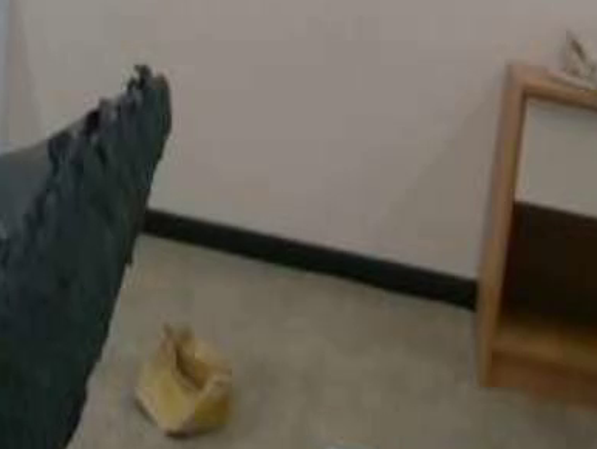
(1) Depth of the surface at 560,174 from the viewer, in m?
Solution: 1.285 m
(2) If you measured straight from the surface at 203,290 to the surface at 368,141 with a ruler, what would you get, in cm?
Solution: 41.9 cm
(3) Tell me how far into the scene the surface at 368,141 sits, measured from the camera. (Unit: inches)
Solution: 64.9 in
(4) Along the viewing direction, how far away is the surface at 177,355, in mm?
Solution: 1242 mm
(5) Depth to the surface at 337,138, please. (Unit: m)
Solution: 1.660 m
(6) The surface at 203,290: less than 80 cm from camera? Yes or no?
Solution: no
